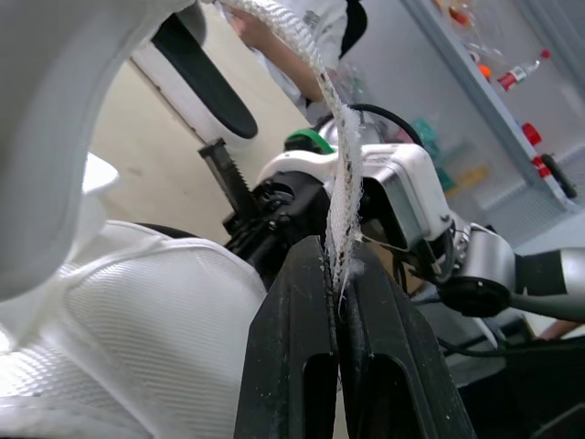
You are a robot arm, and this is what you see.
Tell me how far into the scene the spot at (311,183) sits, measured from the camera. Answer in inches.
7.6 inches
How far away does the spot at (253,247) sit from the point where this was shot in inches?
6.9 inches
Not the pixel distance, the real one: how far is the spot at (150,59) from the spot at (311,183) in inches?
7.8 inches
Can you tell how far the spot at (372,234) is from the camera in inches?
7.5 inches
